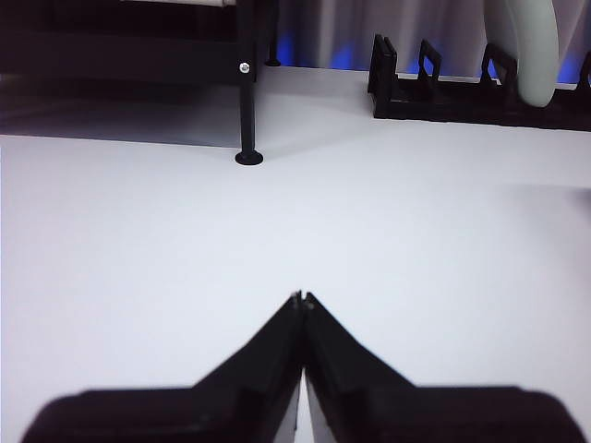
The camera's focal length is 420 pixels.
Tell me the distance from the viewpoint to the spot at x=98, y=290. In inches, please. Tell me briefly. 10.8 in from the camera.
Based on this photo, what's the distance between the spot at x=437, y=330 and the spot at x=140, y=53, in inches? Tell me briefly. About 12.5 in, straight-line.
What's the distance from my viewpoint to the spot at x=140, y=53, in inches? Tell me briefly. The depth is 14.0 in.
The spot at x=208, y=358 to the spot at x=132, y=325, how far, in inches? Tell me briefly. Around 2.1 in.
